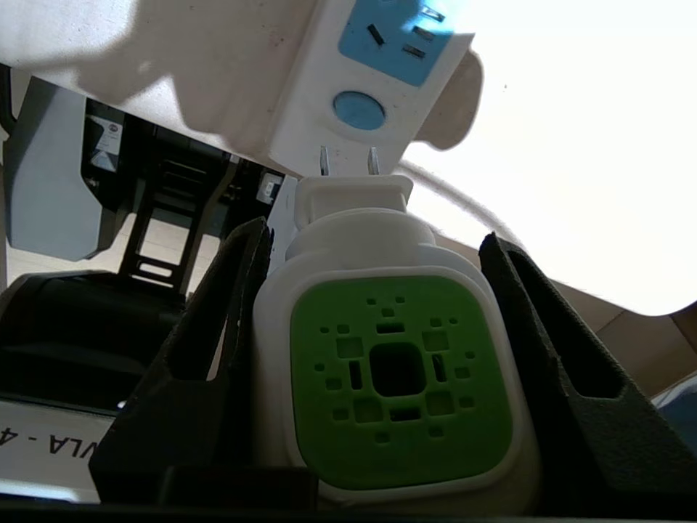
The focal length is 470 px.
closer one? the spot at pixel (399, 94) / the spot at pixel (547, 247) spot at pixel (399, 94)
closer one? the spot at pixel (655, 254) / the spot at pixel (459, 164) spot at pixel (459, 164)
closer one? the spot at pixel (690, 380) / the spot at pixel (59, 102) spot at pixel (59, 102)
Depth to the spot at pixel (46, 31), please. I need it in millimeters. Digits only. 180
